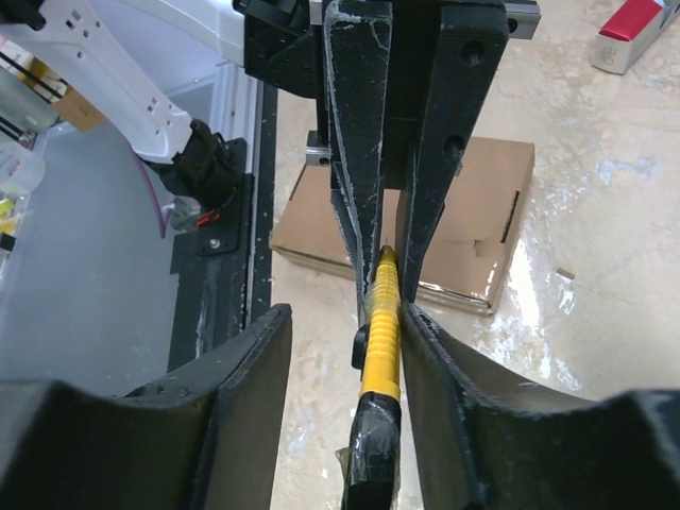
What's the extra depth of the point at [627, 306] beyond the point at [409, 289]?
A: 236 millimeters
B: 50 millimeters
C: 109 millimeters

A

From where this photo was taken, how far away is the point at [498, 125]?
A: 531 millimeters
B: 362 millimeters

A

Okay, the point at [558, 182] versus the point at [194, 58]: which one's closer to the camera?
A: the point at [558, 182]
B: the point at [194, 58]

A

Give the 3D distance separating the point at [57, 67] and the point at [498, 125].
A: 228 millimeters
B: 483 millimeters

B

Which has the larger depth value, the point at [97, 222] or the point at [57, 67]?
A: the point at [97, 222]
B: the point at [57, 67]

A

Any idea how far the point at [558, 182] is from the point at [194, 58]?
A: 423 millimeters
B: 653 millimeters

B

